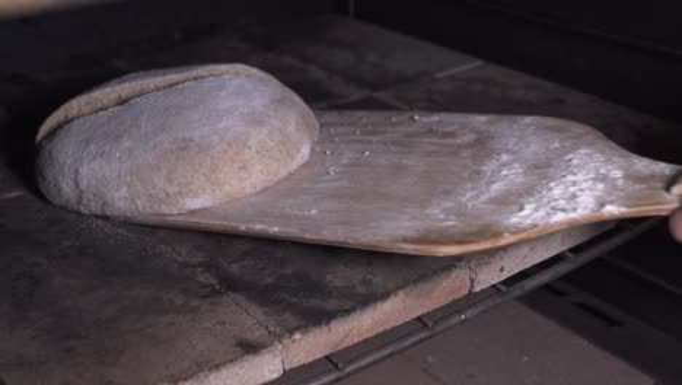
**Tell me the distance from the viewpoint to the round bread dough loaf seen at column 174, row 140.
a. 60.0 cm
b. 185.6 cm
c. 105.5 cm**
c

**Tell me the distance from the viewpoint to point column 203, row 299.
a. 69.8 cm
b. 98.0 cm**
b

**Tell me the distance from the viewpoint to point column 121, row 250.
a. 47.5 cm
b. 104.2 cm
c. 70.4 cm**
b

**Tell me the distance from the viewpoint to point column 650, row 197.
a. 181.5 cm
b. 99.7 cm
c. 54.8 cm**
b

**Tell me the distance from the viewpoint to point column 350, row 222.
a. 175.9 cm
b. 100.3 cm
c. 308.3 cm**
b

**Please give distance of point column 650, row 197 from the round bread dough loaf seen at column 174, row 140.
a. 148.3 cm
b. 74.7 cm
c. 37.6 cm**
c

